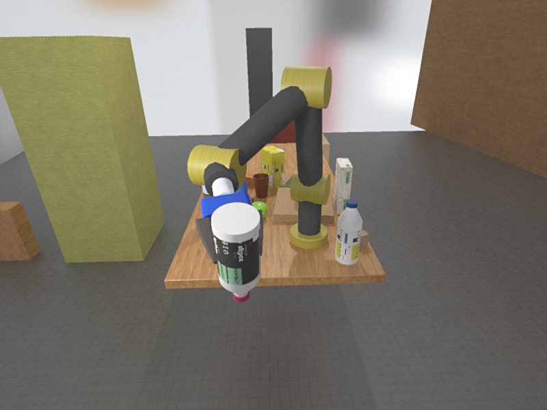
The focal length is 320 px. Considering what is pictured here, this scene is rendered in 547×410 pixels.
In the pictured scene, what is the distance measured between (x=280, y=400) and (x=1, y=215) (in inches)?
84.58

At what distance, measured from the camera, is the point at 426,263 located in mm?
2240

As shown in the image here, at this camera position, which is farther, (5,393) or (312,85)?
(5,393)

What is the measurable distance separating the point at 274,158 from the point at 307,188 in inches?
17.62

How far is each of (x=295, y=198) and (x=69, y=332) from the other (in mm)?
1580

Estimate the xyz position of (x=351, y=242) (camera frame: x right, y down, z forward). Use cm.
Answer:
(21.2, 10.3, 87.7)

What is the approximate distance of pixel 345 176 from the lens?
1109mm

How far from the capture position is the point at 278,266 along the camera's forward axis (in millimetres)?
906

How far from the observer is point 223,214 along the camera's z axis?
46.2 cm

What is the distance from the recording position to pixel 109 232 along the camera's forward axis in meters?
2.20

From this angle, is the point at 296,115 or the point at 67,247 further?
the point at 67,247

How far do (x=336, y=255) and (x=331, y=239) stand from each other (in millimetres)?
106

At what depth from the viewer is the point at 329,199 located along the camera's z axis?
4.002 ft

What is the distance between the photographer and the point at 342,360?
1.57 m

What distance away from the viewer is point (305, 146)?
2.699ft

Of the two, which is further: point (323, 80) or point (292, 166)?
point (292, 166)

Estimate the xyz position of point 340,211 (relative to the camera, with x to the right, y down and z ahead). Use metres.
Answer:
(0.243, 0.023, 1.169)

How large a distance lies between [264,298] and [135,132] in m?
1.41

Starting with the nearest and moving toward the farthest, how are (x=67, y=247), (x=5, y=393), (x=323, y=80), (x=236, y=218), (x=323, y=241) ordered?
(x=236, y=218) → (x=323, y=80) → (x=323, y=241) → (x=5, y=393) → (x=67, y=247)

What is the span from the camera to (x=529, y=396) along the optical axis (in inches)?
54.94

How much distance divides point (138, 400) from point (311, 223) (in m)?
1.14

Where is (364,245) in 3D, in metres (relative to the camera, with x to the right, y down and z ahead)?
(0.275, 0.124, 0.985)

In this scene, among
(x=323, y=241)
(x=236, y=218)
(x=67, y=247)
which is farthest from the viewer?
(x=67, y=247)
